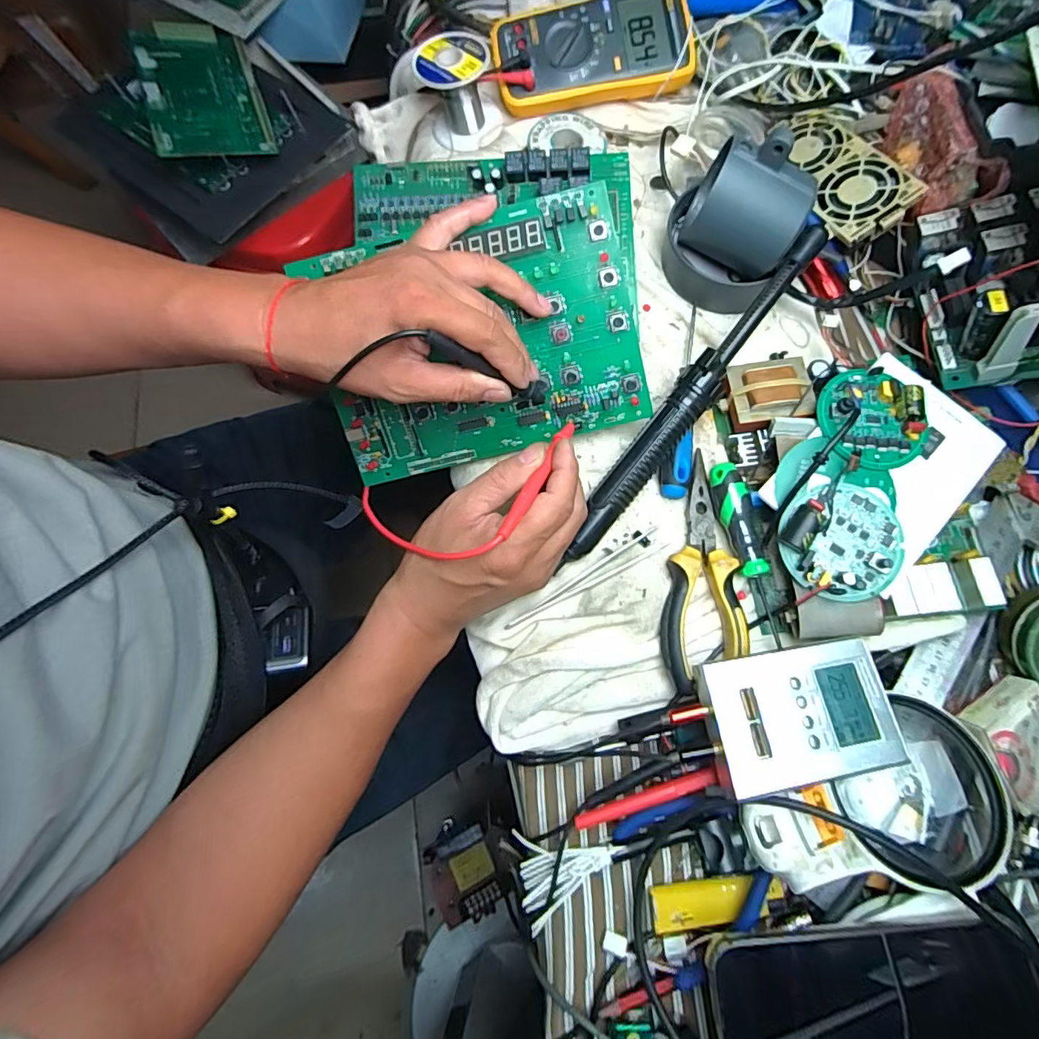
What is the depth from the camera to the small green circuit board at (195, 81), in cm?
61.9
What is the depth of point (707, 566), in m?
0.341
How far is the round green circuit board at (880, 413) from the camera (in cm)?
35.1
